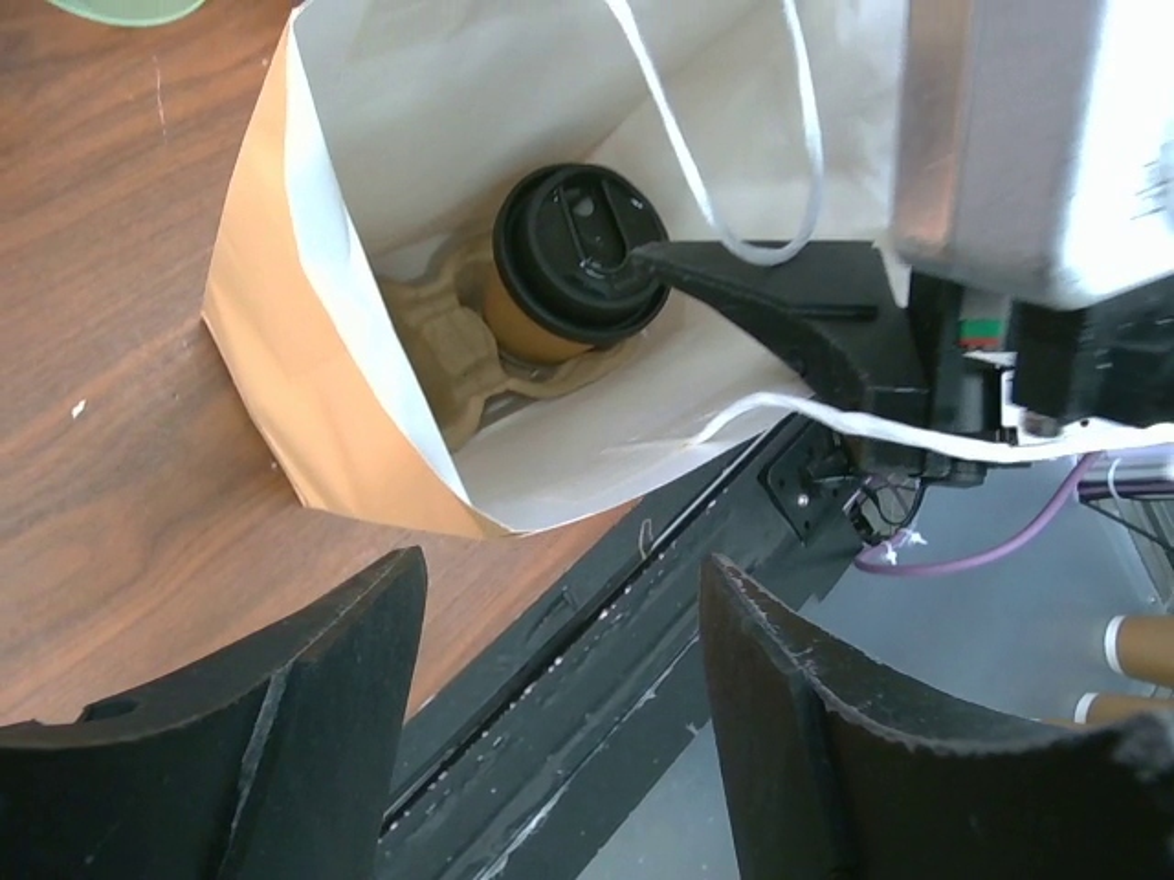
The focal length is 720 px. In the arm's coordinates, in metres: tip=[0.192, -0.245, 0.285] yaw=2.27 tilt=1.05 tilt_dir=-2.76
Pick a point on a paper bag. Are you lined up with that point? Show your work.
Paper bag: at (406, 110)
Going straight down, the gripper lands at: (338, 547)
Error right in the image ≈ -0.016 m (as if seen from straight overhead; perspective puts the point's pixel right of the landing spot)
Error up in the image ≈ 0.144 m
Image right, in the arm's axes = (cos(yaw), sin(yaw)) = (cos(2.27), sin(2.27)) = (-0.644, 0.765)
Image up, in the arm's axes = (-sin(yaw), cos(yaw)) = (-0.765, -0.644)
Move = error right × image right + error up × image up = -0.016 × (-0.644, 0.765) + 0.144 × (-0.765, -0.644) = (-0.100, -0.105) m
Target = tip + move = (0.192, -0.245) + (-0.100, -0.105) = (0.092, -0.350) m
Distance to move = √((-0.100)² + (-0.105)²) = 0.145 m
Lined up (within 0.02 m)? 0.145 ≥ 0.02, so no
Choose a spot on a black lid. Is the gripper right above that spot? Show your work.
Black lid: at (573, 220)
Going straight down, the gripper lands at: (338, 547)
Error right in the image ≈ 0.075 m
Error up in the image ≈ 0.148 m
Image right, in the arm's axes = (cos(yaw), sin(yaw)) = (cos(2.27), sin(2.27)) = (-0.644, 0.765)
Image up, in the arm's axes = (-sin(yaw), cos(yaw)) = (-0.765, -0.644)
Move = error right × image right + error up × image up = 0.075 × (-0.644, 0.765) + 0.148 × (-0.765, -0.644) = (-0.162, -0.038) m
Target = tip + move = (0.192, -0.245) + (-0.162, -0.038) = (0.030, -0.283) m
Distance to move = √((-0.162)² + (-0.038)²) = 0.166 m
Lined up (within 0.02 m)? 0.166 ≥ 0.02, so no
